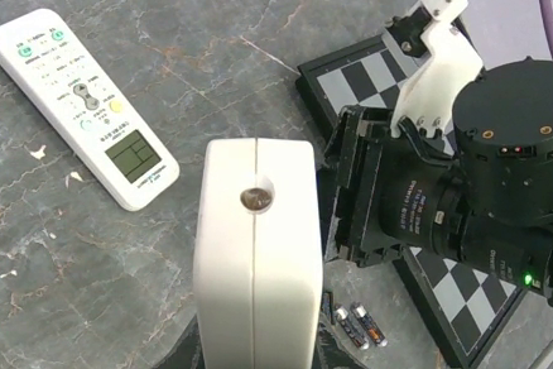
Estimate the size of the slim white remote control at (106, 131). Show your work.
Actual size ~ 13.0 cm
Edge pixels: (13, 20), (158, 193)
Apparent size = sqrt((158 - 13)**2 + (193 - 20)**2) = 226 px
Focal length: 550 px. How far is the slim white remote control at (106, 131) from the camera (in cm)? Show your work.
Depth = focal length * actual size / apparent size = 550 * 13.0 / 226 = 31.6 cm
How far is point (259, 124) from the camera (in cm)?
44.3
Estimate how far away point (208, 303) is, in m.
0.084
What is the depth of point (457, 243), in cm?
30.3
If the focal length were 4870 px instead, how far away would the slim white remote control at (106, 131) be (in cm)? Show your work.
Depth = focal length * actual size / apparent size = 4870 * 13.0 / 226 = 280.1 cm
